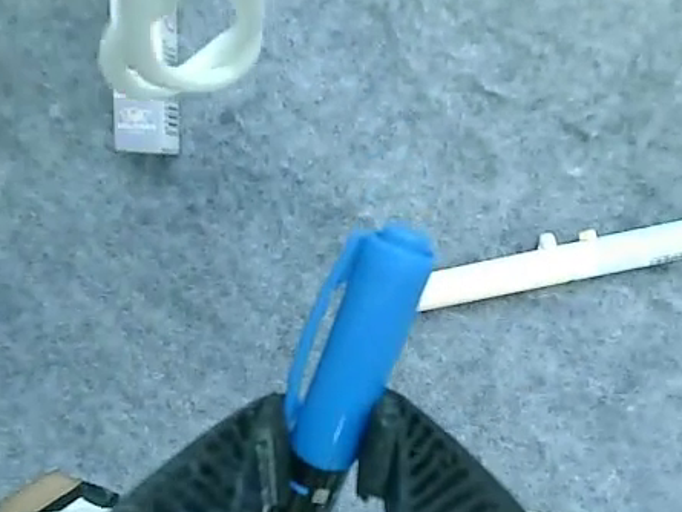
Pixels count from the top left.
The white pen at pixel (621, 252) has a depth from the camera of 21 cm.
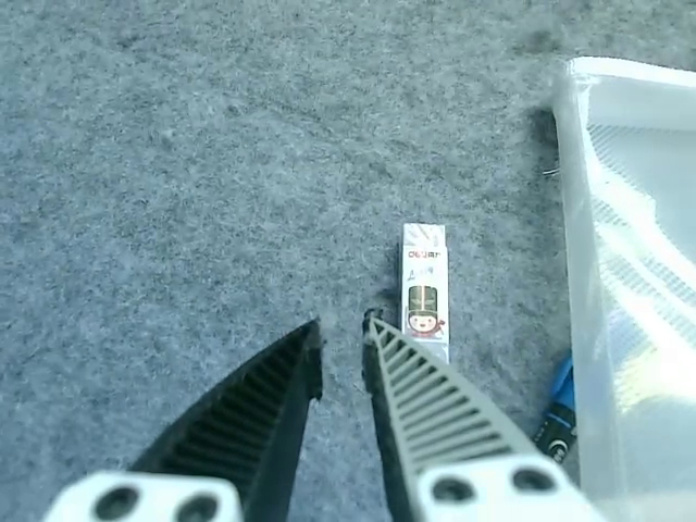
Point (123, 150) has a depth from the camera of 21 cm.
